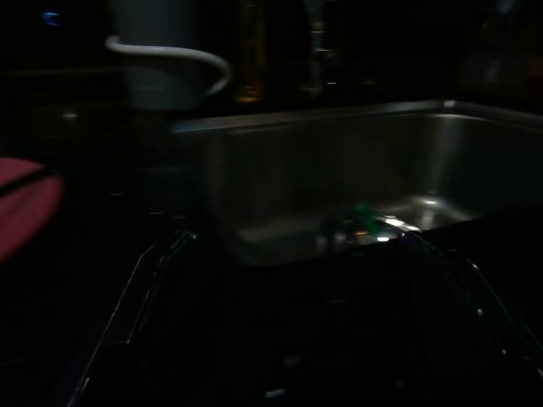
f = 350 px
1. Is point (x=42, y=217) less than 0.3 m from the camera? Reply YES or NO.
YES
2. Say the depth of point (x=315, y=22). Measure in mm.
562 mm
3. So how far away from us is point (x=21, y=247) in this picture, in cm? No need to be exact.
15 cm
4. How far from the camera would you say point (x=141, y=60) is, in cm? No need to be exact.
45 cm
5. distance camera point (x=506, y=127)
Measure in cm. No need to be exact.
53 cm
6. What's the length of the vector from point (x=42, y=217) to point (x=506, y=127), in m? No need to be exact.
0.61 m
